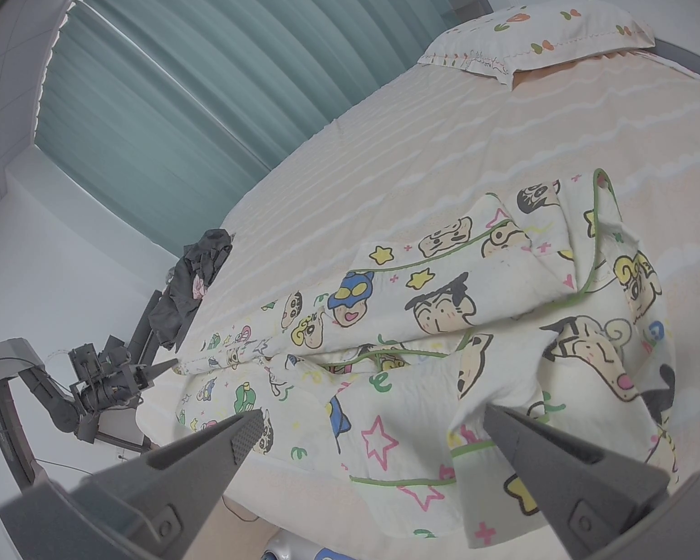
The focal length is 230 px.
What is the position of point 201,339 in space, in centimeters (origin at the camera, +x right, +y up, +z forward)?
(-36.1, -13.8, 50.7)

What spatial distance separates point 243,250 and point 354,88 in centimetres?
124.5

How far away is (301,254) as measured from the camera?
0.37 m

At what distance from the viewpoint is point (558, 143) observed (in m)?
0.17

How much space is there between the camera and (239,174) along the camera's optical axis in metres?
1.67

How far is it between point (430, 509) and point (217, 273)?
0.86 meters

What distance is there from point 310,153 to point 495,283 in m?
0.97

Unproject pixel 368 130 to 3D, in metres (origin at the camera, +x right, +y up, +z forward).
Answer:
(0.043, 0.397, 0.565)

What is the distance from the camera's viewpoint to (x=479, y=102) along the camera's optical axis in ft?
1.00

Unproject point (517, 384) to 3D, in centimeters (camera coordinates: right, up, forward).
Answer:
(6.7, -4.1, 7.5)

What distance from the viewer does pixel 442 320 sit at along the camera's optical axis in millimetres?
120

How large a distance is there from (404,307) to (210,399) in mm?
317

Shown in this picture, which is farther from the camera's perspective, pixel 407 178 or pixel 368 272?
pixel 407 178

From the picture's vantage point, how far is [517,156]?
197mm

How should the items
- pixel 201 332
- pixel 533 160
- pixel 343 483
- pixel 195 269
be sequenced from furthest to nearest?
pixel 195 269
pixel 201 332
pixel 533 160
pixel 343 483

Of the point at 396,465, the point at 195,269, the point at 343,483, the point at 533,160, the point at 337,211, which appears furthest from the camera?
the point at 195,269

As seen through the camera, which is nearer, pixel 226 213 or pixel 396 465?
pixel 396 465

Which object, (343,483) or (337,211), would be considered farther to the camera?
(337,211)

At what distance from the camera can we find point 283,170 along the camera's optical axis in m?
1.06

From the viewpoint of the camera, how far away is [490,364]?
0.09 metres

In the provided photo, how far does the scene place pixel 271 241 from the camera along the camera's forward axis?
1.690ft

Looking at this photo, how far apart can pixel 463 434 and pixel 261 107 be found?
181.3 cm

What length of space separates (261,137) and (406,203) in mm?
1634
